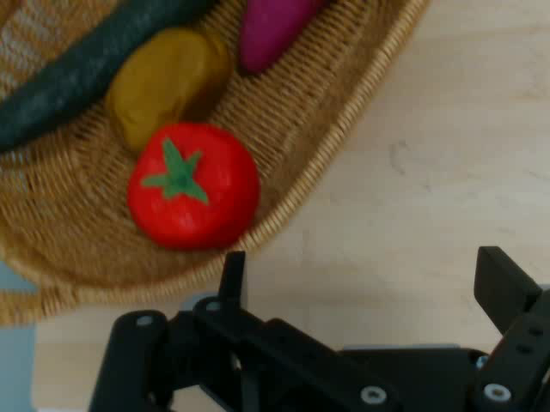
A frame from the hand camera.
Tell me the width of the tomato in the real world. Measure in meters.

0.072 meters

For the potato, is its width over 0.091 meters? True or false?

false

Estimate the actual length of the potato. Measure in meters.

0.080 meters

